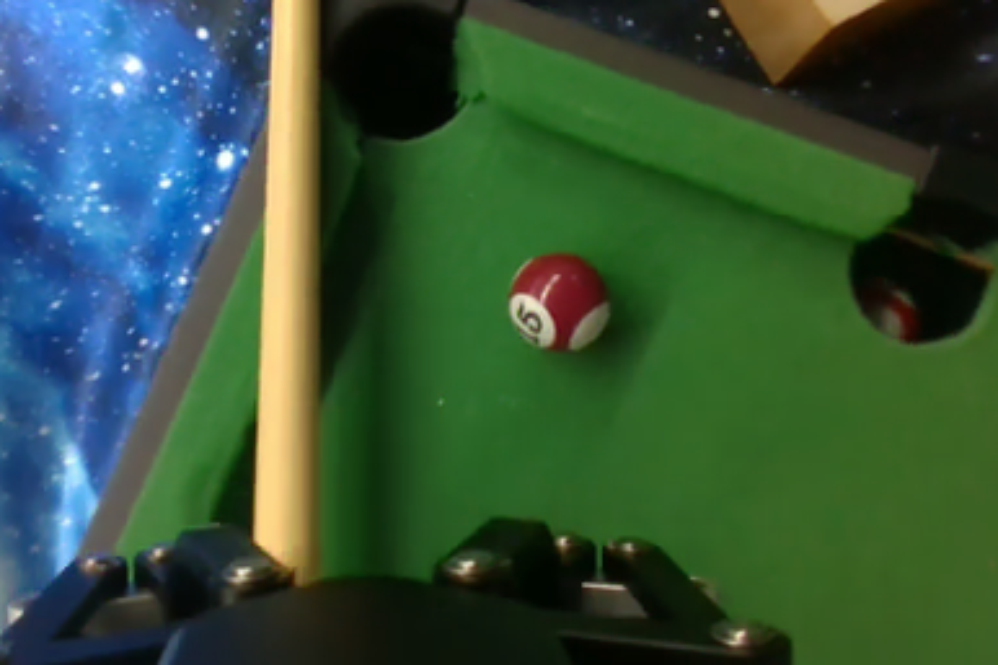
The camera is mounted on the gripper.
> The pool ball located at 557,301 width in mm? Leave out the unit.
25
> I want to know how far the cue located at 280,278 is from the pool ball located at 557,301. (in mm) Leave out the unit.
71
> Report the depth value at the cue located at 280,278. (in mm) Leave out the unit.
274
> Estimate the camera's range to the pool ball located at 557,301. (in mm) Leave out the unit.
294
